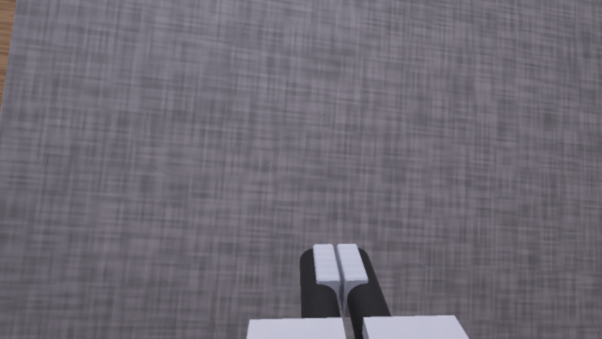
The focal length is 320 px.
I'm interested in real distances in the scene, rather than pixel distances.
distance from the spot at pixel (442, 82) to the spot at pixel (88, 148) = 21.0 cm
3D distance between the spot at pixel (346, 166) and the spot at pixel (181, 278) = 11.1 cm
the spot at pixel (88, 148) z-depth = 16.9 cm
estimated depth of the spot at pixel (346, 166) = 18.9 cm
